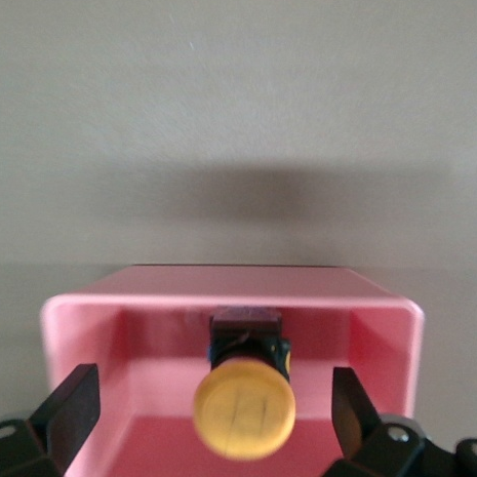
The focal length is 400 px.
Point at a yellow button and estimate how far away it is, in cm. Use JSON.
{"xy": [244, 404], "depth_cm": 14.1}
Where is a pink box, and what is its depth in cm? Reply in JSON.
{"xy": [136, 322], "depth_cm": 22.4}
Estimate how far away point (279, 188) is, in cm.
21.5
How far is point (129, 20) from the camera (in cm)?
20.2
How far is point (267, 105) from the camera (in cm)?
20.8
